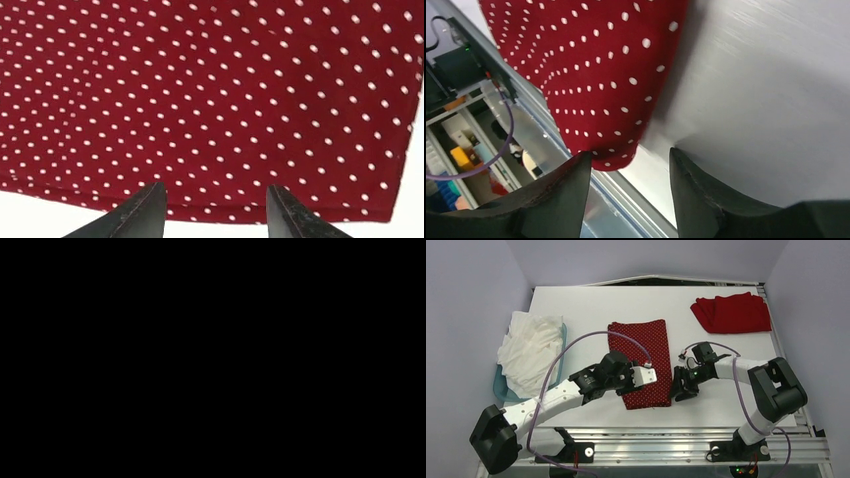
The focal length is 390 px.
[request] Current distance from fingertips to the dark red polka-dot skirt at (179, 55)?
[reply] 5.1 in
